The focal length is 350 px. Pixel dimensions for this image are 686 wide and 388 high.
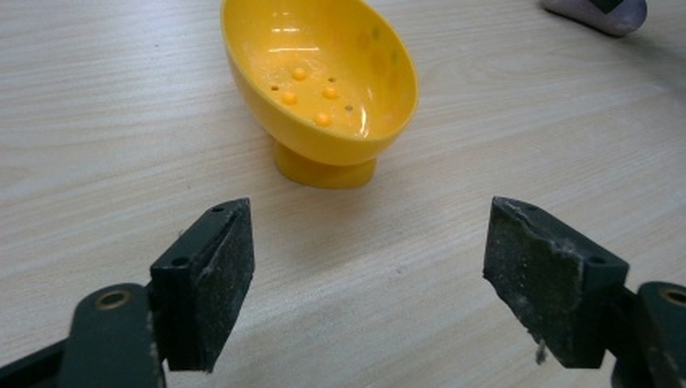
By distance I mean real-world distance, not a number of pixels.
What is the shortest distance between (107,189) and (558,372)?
205 mm

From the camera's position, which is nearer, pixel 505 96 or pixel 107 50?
pixel 107 50

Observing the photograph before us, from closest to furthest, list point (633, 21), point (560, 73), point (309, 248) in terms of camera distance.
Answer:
1. point (309, 248)
2. point (560, 73)
3. point (633, 21)

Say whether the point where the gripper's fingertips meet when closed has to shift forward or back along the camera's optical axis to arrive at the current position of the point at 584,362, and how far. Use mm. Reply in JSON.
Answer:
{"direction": "back", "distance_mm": 44}

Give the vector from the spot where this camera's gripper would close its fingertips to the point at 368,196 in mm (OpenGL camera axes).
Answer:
(3, 6, -64)

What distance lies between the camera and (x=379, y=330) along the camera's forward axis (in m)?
0.138

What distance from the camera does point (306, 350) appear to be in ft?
0.424

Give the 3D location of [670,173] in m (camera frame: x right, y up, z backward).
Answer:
(0.215, 0.014, -0.229)

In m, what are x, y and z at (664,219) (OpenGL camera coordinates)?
(0.187, -0.014, -0.203)

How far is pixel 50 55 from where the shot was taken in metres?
0.198

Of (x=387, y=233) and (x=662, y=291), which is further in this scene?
(x=387, y=233)

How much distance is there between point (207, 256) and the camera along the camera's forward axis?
71mm

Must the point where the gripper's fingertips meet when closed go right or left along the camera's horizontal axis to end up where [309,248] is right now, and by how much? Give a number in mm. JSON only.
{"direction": "left", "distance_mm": 24}

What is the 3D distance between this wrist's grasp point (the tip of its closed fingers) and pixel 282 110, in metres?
0.049

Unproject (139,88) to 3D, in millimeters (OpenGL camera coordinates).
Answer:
(-113, 59, -194)

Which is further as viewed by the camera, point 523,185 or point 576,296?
point 523,185

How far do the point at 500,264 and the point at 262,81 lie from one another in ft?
0.455

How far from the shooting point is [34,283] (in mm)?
127

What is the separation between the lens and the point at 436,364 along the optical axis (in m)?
0.134

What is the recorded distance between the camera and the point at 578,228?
0.616ft

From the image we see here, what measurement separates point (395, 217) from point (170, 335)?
0.121 m

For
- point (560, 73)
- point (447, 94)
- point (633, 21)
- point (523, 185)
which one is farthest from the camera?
point (633, 21)

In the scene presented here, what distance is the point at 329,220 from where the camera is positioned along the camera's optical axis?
0.539ft

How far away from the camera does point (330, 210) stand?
0.551 ft

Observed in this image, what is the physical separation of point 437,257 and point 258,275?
0.081 m

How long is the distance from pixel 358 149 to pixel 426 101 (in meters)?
0.123

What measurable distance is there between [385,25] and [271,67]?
6.1 centimetres
